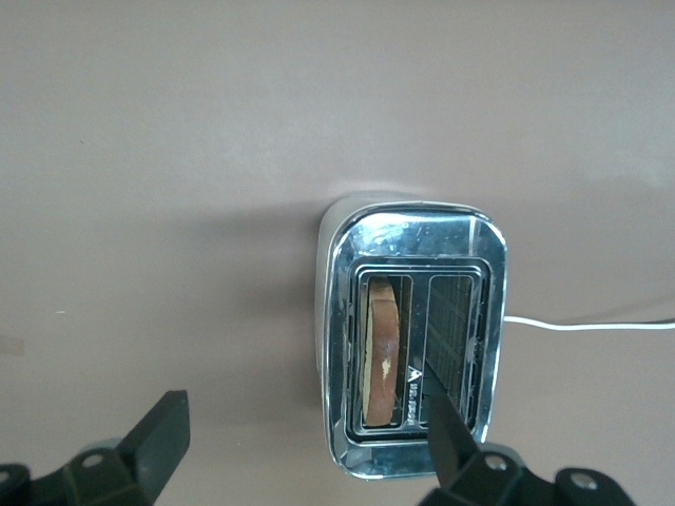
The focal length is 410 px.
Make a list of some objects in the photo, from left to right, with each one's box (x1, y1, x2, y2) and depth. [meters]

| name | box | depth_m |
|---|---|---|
| silver toaster | [315, 195, 506, 479] | 0.338 |
| brown bread slice | [362, 277, 400, 427] | 0.303 |

